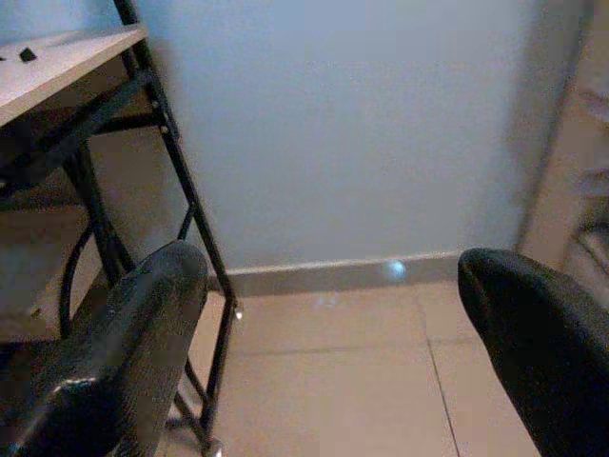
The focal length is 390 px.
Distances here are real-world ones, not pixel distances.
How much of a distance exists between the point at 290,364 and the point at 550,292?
2.923 feet

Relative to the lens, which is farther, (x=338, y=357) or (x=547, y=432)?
(x=338, y=357)

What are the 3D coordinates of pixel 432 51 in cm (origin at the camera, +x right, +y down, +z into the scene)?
(22.3, -30.1, 67.2)

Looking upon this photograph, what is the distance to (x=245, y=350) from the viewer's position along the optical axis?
0.935 meters

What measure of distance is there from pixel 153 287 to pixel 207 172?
0.796 m

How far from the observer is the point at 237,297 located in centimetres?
105.7

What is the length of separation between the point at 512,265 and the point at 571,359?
2.2cm

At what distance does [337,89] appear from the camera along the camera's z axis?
2.350 ft

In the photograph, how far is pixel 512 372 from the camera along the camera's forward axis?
3.12 inches

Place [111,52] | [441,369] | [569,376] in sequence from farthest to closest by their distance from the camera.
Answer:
1. [441,369]
2. [111,52]
3. [569,376]

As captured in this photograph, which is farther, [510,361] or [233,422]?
[233,422]

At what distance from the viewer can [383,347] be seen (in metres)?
0.894

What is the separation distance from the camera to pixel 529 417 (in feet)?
0.247

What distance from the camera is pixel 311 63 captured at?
0.687 m

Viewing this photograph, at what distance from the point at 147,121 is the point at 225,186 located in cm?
21.6

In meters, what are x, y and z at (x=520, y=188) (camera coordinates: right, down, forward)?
(0.483, -0.079, 0.862)

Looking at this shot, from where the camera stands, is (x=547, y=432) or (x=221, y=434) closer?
(x=547, y=432)

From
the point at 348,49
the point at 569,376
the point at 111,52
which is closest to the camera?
the point at 569,376

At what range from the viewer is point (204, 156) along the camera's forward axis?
812 mm

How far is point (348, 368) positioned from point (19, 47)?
0.861m

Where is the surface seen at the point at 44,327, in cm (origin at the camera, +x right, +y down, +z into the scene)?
(-46.5, 18.4, 68.6)

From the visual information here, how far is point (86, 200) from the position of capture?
1.684 feet

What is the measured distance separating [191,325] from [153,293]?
0.82 inches
